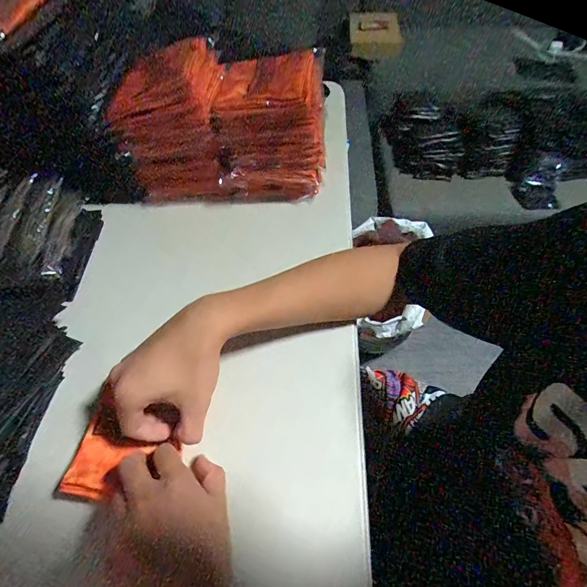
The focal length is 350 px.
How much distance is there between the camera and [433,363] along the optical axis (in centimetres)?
113.5

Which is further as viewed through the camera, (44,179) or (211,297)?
(44,179)

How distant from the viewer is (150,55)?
0.437 metres

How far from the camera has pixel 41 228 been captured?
432 mm

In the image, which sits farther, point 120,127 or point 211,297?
point 120,127

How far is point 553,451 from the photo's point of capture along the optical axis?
25.8cm

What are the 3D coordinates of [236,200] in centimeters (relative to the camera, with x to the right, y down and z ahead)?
(-8.7, -14.3, 53.9)

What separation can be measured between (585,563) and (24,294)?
0.582 meters

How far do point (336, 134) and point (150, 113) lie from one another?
0.575m

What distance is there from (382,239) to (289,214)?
0.414m

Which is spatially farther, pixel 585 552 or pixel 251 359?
pixel 251 359

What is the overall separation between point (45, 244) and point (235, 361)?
0.279 metres

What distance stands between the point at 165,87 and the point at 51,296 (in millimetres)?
298

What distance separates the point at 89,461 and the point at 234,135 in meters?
0.401

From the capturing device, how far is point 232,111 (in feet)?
1.408

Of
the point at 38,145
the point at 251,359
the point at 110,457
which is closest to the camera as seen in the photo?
the point at 110,457

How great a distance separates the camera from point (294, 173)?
498 millimetres

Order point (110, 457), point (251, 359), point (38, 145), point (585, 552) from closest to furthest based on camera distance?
point (585, 552) → point (110, 457) → point (251, 359) → point (38, 145)

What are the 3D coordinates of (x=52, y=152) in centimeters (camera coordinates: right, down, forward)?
(-32.1, -18.8, 46.7)

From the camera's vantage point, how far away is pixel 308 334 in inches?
16.62

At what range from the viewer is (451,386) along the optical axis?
117.4cm

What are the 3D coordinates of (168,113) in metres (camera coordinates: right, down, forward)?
(-0.160, -0.230, 0.448)

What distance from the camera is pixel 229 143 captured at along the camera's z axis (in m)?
0.466
